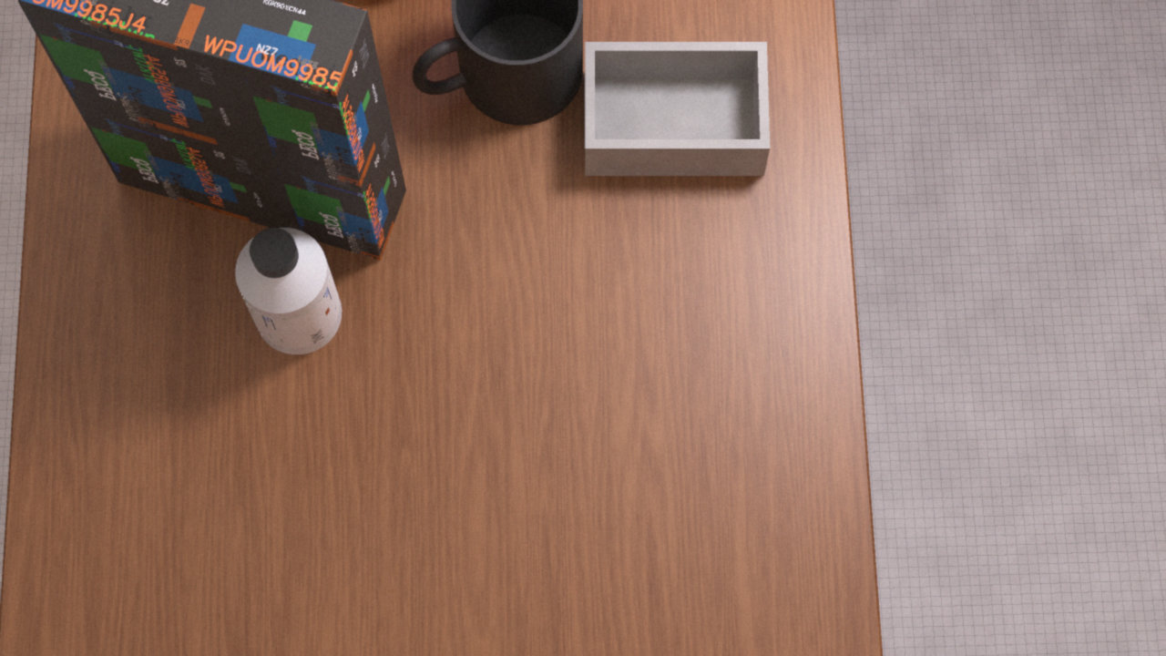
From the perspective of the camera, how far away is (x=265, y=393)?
56.24 inches

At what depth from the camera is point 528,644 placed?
1373mm

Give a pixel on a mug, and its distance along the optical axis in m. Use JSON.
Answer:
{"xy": [512, 40], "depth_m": 1.509}

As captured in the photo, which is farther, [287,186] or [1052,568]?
[1052,568]

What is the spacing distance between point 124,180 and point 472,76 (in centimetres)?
25.8

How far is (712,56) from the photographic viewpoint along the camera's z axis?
1466 mm

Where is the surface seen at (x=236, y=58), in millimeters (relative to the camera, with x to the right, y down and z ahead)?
(-201, -156, 1202)

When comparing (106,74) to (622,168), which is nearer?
(106,74)

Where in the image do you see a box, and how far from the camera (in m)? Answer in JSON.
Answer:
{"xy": [237, 107], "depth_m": 1.267}

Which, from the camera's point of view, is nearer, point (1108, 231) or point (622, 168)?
point (622, 168)

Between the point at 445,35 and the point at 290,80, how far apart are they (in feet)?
1.08

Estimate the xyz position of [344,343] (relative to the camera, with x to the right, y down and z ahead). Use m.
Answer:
(-0.165, 0.010, 1.440)

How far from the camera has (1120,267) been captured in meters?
2.39

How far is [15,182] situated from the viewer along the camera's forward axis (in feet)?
7.95

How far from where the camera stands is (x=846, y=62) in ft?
8.10

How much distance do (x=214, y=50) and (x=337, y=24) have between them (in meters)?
0.07

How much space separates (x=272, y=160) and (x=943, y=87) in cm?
129.8

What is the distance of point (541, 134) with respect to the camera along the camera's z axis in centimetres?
149.0

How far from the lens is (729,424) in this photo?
1.42 meters
